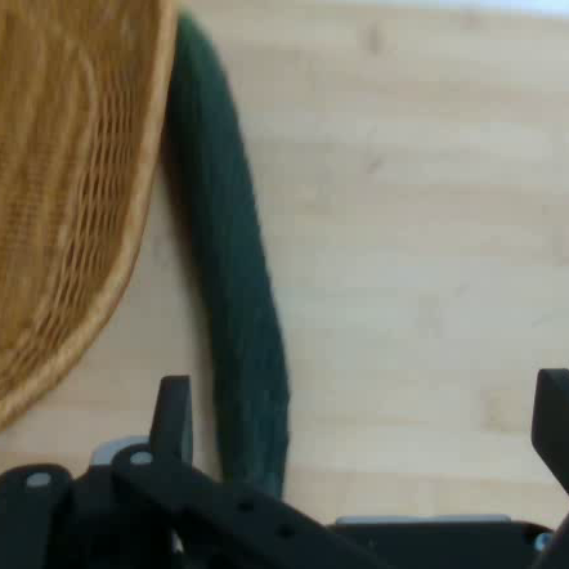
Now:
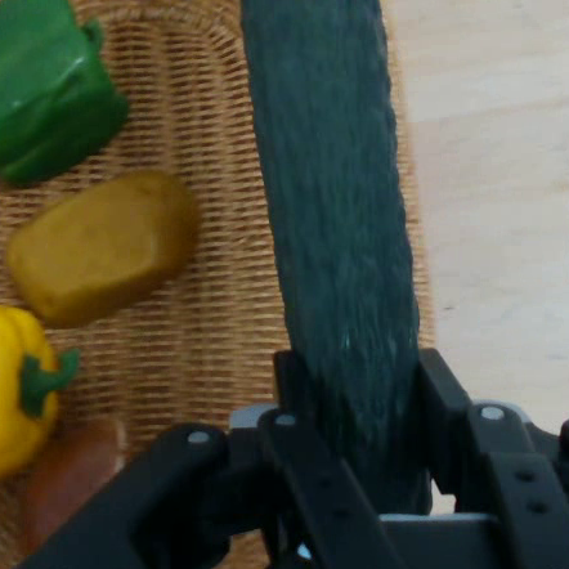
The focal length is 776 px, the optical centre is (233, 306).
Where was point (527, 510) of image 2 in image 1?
on the gripper
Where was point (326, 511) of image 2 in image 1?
on the gripper
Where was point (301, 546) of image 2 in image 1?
on the gripper
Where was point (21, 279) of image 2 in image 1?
out of view
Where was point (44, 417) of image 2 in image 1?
out of view
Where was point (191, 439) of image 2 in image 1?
on the gripper
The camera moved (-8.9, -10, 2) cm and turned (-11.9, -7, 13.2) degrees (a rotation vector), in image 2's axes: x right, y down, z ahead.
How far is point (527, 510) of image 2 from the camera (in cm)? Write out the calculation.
Match in image 1: it moves with the camera, so can't triangulate
Depth by eye ≈ 11.1 cm
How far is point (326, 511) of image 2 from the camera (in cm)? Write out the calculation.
Match in image 1: it moves with the camera, so can't triangulate
Depth by eye ≈ 11.2 cm
